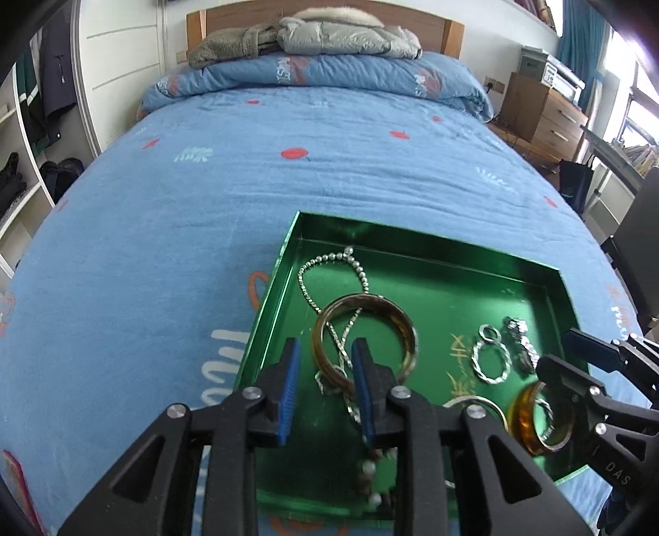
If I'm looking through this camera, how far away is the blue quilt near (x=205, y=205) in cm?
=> 26.8
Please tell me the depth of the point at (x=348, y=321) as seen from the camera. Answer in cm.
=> 18.8
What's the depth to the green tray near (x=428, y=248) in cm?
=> 21.9
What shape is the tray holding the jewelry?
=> Rectangular, with shallow raised sides.
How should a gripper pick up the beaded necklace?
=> Gently, lifting slowly to avoid tangling or snapping it.
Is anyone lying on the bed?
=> No, nobody is lying on the bed.
